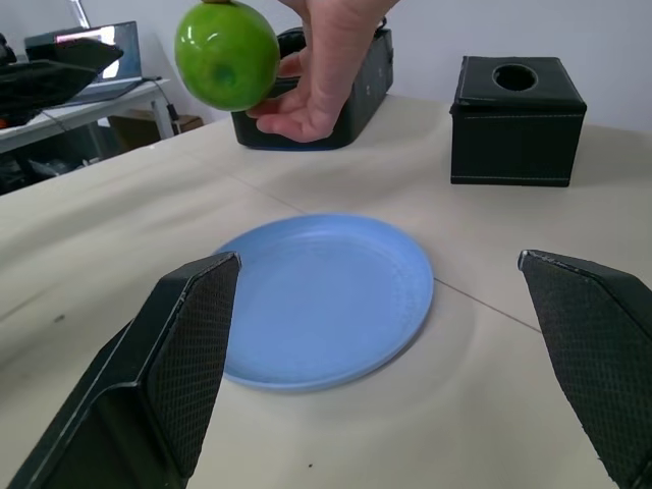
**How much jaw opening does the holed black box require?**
117 millimeters.

